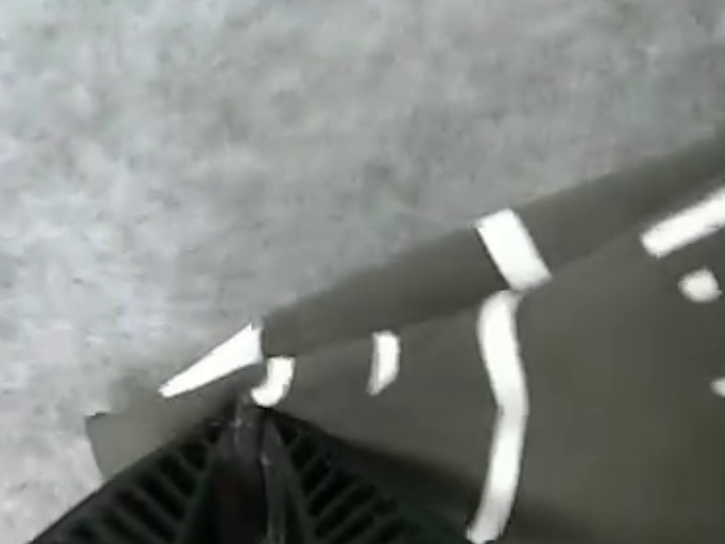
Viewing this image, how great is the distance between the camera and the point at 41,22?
0.365 ft

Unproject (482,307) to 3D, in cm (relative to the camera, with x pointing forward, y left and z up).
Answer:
(11.7, -1.6, -0.5)

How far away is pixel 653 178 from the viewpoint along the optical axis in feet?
0.384

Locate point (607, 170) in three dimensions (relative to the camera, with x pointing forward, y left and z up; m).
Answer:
(0.118, -0.031, 0.013)

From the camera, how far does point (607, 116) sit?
0.117m

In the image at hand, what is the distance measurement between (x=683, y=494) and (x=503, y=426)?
0.025 meters

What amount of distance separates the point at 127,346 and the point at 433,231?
1.75 inches

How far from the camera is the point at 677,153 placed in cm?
11.8

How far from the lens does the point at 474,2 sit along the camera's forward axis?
0.113 m

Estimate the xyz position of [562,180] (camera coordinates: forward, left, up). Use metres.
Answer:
(0.118, -0.026, 0.012)

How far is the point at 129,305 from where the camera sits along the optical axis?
11.8 cm

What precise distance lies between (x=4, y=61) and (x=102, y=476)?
0.058 meters

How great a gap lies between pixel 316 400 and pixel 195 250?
26mm

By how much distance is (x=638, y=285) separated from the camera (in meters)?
0.115

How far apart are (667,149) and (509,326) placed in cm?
3.0

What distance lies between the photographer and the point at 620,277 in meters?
0.115

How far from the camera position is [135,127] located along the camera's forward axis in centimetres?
11.4

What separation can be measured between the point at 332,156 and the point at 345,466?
1.57 inches
